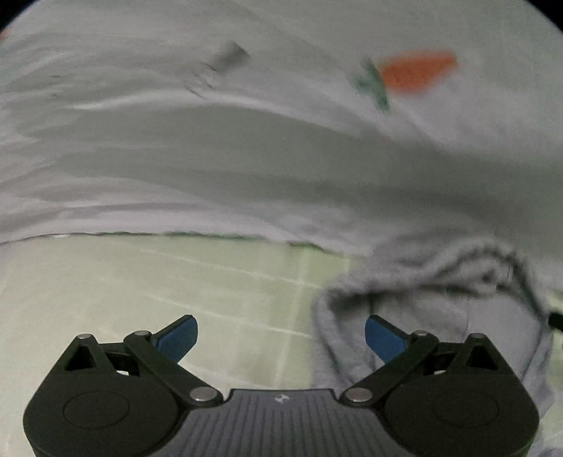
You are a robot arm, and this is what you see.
Distance of the point at (308, 58) relative to the point at (150, 363) (centimeters)?
around 18.3 centimetres
Estimate the distance between the camera and the point at (399, 69). [centimeters]
around 12.3 centimetres
The point at (488, 351) closer than the orange carrot at (419, 72)?
yep
Which one is farther, camera-wise: the point at (432, 86) or the green mat at (141, 299)?
the green mat at (141, 299)
Can you tell how far the point at (405, 113) is from the camera (centimeters)?
around 14.3 centimetres
am i right that the point at (308, 58) is further from camera than the point at (150, 363)
yep
Can you measure the orange carrot at (419, 72) to the green mat at (141, 299) (centimeters)?
around 27.3 centimetres
